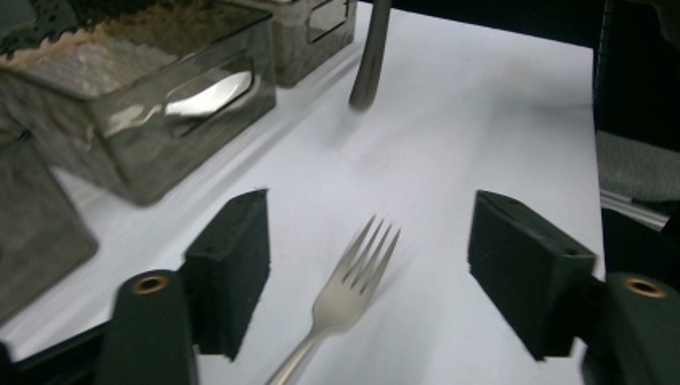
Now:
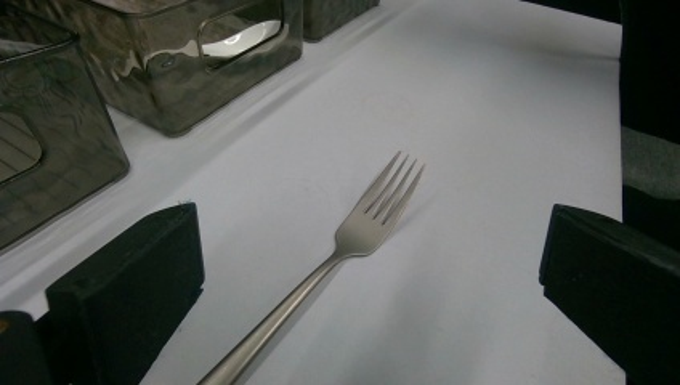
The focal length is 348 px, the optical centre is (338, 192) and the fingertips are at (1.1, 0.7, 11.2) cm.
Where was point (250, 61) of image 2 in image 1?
[222, 119]
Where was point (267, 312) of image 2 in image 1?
out of view
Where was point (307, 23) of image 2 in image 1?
[279, 69]
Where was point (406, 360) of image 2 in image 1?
out of view
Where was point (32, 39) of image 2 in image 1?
out of view
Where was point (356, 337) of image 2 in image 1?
out of view
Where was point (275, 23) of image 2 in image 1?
[246, 76]
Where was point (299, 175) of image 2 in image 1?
[274, 241]
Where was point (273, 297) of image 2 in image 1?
out of view
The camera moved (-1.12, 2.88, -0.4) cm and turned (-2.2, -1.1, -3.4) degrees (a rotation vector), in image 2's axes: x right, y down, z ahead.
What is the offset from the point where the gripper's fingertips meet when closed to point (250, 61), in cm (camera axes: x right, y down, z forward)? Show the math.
Same point in image 1: (222, 119)
Lens distortion: small
With the camera's turn undone = (222, 119) rotated by (2.2, 1.1, 3.4) degrees = (233, 99)
Parallax in y = 99 - 61 = 38 px
Pixels from centre = 99 - 192 = -93 px
Depth = (focal length * move down - pixels from centre * move ahead) / parallax = (348 * 2.88 - (-93) * (-0.4)) / 38 = (1002.24 - 37.2) / 38 = 965.04 / 38 = 25.4 cm
Right of the camera = (x - centre x) * depth / focal length = (250 - 338) * 25.4 / 348 = -6.4 cm
Down from the camera = (y - centre y) * depth / focal length = (61 - 192) * 25.4 / 348 = -9.6 cm
From the fingertips = (right, down, depth) - fingertips = (-6.4, -9.6, 25.4) - (1.1, 0.7, 11.2) = (-7.5, -10.3, 14.2) cm
Between the fingers? no
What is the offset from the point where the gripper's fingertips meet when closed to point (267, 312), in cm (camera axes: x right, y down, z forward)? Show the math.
Same point in image 1: out of view, so can't triangulate
Estimated depth ~ 15.1 cm
Right of the camera = (x - centre x) * depth / focal length = (267 - 338) * 15.1 / 348 = -3.1 cm
Down from the camera = (y - centre y) * depth / focal length = (312 - 192) * 15.1 / 348 = 5.2 cm
From the fingertips = (right, down, depth) - fingertips = (-3.1, 5.2, 15.1) - (1.1, 0.7, 11.2) = (-4.2, 4.5, 3.9) cm
Between the fingers? no
